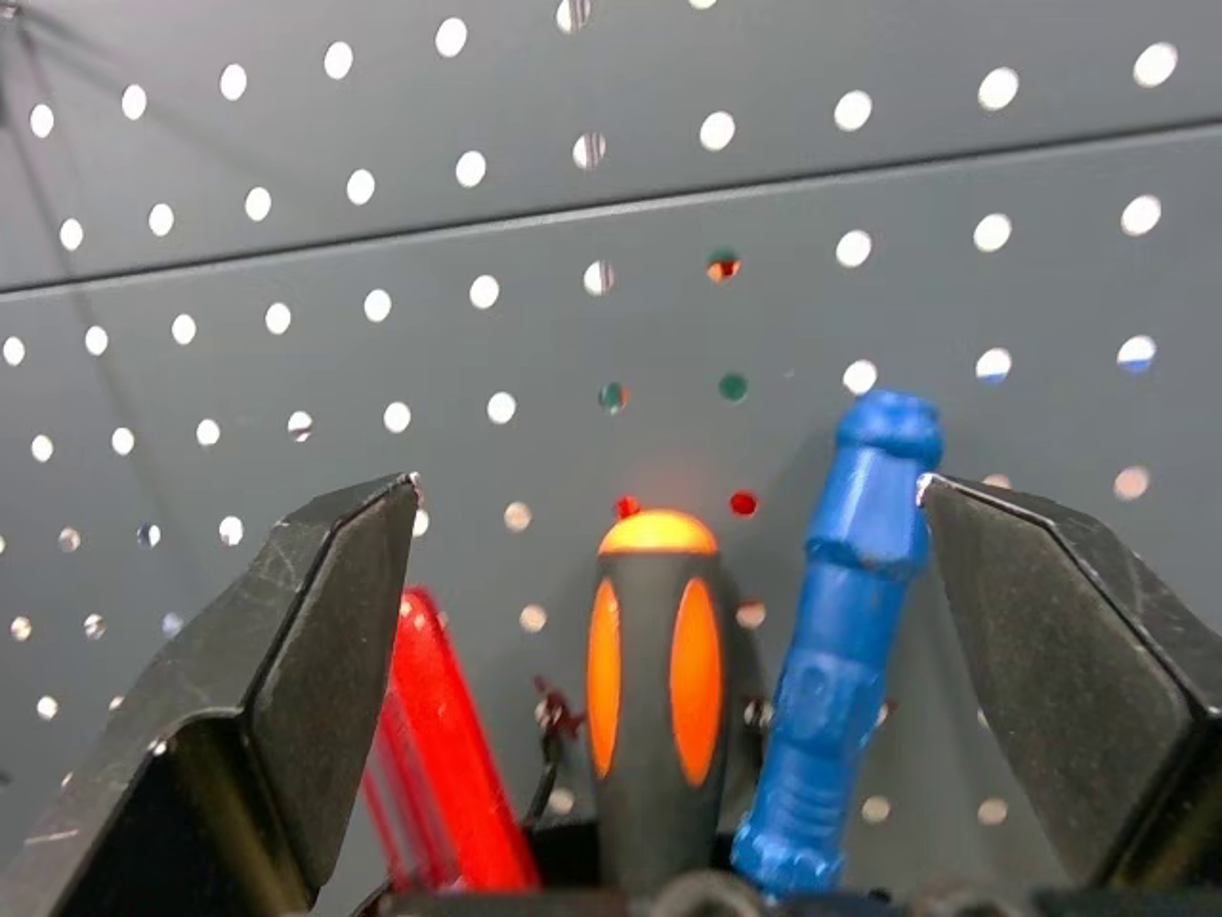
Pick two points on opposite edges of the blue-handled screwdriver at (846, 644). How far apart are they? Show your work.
Real size ≈ 1.8 cm
Opposite edges: (793, 631), (888, 655)
Apparent size = √((888 − 793)² + (655 − 631)²) = 98 px
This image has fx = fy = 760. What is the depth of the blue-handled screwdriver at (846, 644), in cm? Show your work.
Distance = focal length × real size / apparent size = 760 × 1.8 / 98 = 14.0 cm
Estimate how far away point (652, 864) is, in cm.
14.7
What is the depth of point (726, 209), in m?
0.157
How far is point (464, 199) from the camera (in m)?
0.166
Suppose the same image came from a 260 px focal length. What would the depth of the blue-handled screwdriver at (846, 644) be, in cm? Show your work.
Distance = focal length × real size / apparent size = 260 × 1.8 / 98 = 4.8 cm
